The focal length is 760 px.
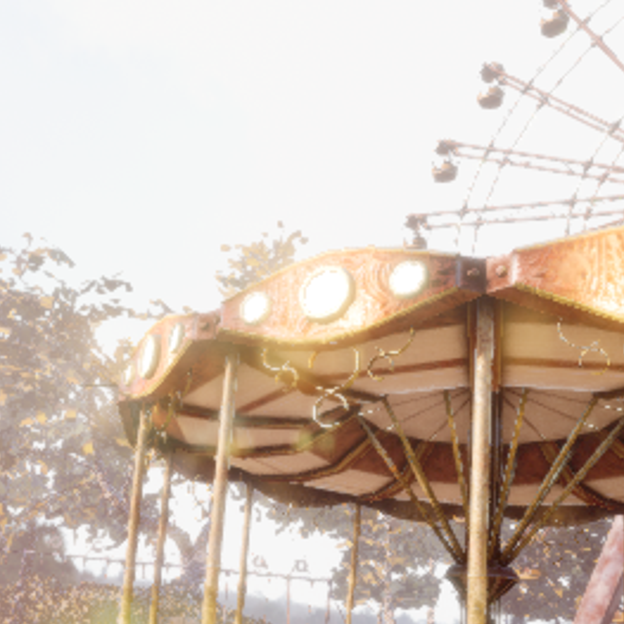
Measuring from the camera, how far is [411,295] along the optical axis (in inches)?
199

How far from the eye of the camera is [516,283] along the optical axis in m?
4.88

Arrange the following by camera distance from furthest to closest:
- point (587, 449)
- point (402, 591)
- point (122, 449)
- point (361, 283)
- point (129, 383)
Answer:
point (402, 591) → point (122, 449) → point (587, 449) → point (129, 383) → point (361, 283)

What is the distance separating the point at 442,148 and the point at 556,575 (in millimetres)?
34758

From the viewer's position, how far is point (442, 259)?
509 centimetres

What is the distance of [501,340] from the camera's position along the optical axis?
565 centimetres

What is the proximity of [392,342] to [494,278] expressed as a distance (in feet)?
3.40

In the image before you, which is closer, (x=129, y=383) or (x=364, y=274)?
(x=364, y=274)

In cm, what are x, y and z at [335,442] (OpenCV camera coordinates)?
(27, 163, 929)

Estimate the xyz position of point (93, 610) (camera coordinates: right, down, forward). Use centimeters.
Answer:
(-1426, 1946, 4561)

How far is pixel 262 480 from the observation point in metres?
10.6

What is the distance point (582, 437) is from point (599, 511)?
2.58 metres

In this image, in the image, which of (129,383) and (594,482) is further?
(594,482)

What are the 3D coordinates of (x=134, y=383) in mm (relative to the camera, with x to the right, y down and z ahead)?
(-1666, 674, 6950)

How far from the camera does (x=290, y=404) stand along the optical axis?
23.8ft

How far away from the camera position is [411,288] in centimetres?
508

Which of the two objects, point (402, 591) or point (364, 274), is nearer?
point (364, 274)

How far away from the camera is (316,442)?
8.96m

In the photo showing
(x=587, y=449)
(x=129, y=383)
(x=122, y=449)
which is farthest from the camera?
(x=122, y=449)

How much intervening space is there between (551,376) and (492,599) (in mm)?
2833

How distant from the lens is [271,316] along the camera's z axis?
18.2 feet

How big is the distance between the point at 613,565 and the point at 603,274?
37.5 meters

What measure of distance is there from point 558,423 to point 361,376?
12.3ft
